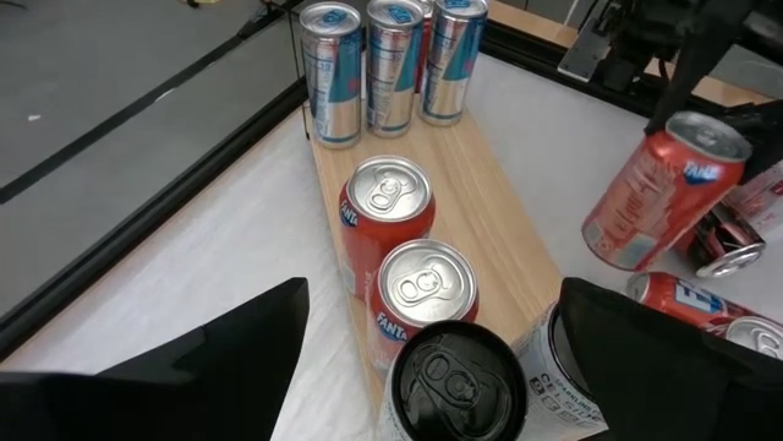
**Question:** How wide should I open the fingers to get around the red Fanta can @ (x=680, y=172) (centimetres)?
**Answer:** About 6.5 centimetres.

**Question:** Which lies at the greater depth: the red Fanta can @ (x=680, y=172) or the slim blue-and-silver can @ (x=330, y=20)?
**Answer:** The slim blue-and-silver can.

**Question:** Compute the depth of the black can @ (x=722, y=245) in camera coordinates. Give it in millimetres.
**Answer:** About 390 millimetres.

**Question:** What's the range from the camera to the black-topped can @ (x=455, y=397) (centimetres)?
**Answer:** About 15.3 centimetres.

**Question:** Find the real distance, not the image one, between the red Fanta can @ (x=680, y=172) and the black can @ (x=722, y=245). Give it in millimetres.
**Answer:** About 195 millimetres.

